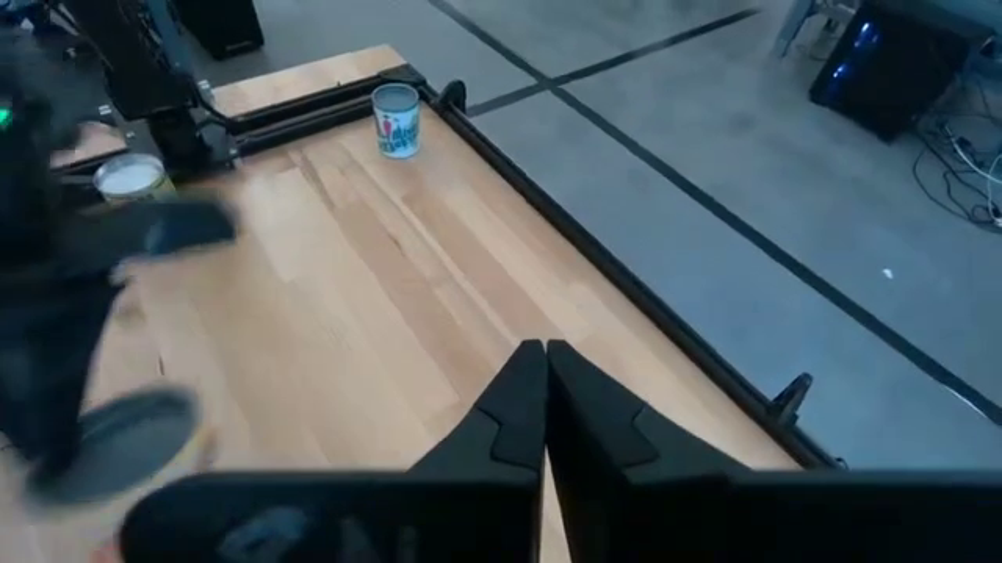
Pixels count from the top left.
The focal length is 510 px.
Q1. Verify: width of the can located at (395, 96) > 0.1 metres?
A1. no

Q2. Please estimate the real-world length of the can located at (395, 96), taking its longest visible dimension. I need it in m.
A2. ~0.10 metres

